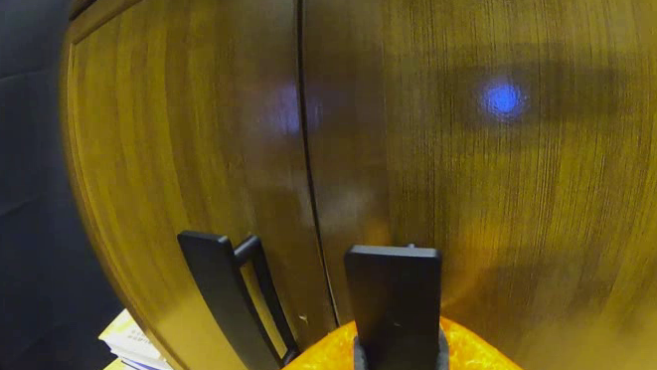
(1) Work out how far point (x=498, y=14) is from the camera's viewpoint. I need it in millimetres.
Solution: Estimated at 79 millimetres.
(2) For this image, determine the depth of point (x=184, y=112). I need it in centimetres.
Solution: About 13.9 centimetres.
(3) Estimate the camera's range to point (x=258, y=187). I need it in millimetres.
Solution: Looks like 139 millimetres.
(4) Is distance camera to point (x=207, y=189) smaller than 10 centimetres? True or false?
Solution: False
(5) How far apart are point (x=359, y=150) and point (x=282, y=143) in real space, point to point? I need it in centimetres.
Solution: 3.2 centimetres or so.
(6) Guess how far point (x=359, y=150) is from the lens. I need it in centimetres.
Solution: 11.6 centimetres from the camera.
